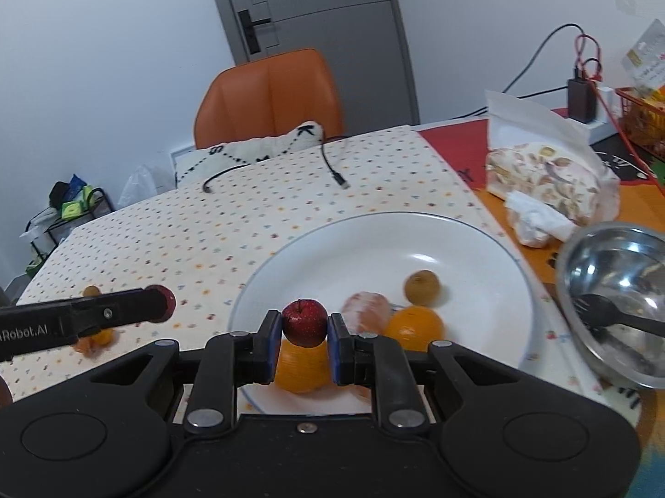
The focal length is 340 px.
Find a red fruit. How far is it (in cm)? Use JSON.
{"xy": [303, 319], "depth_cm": 12.9}
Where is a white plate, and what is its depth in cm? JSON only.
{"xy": [367, 252], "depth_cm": 29.3}
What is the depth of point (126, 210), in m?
0.606
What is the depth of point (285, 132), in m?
0.971
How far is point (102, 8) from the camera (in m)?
1.264
